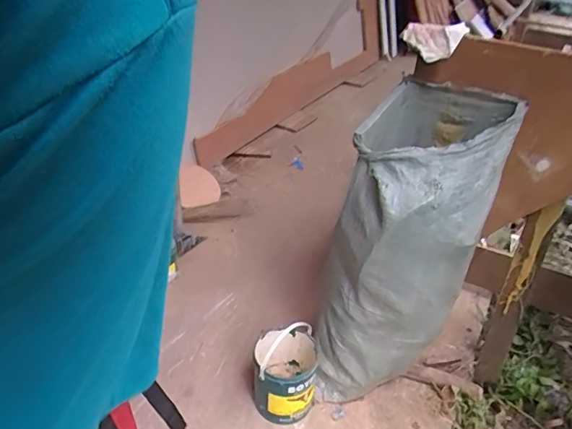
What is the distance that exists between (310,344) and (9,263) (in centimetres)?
117.9

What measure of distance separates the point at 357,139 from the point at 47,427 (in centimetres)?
95.0

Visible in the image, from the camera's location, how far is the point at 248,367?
4.733 ft

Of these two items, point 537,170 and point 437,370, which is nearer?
point 537,170

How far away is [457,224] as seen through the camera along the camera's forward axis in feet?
3.486

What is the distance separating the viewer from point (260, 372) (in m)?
1.203

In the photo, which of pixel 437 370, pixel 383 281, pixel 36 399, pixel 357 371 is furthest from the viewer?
pixel 437 370

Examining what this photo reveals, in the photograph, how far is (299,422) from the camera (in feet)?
4.259

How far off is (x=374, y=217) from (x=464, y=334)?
29.34 inches

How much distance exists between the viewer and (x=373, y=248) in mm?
1107

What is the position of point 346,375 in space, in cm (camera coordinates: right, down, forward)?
(16.7, 44.8, 131.0)

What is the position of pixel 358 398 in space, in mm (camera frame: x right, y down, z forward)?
(207, 524, 1348)

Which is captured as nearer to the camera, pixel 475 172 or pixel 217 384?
pixel 475 172

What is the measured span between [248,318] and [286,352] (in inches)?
10.71

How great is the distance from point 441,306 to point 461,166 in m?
0.353

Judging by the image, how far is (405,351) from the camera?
4.252 feet

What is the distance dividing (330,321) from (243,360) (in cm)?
34.3

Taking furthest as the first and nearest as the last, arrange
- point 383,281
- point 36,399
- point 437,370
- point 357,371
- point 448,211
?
point 437,370
point 357,371
point 383,281
point 448,211
point 36,399

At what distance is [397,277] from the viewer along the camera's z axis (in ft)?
3.742

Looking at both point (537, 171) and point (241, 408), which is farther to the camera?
point (241, 408)

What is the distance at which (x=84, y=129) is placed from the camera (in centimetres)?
20.0

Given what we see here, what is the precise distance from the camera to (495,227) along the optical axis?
49.76 inches

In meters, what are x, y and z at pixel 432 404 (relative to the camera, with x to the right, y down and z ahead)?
(0.428, 0.552, 1.375)
